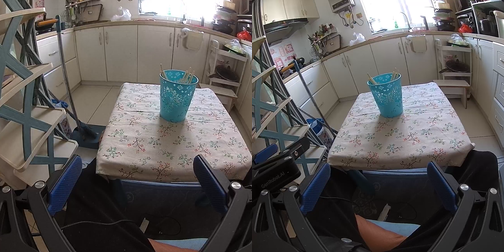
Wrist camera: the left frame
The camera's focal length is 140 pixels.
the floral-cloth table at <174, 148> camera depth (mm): 399
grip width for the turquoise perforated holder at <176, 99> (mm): 114
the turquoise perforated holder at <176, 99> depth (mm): 433
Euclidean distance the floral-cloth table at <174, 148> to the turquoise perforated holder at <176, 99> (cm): 15.6
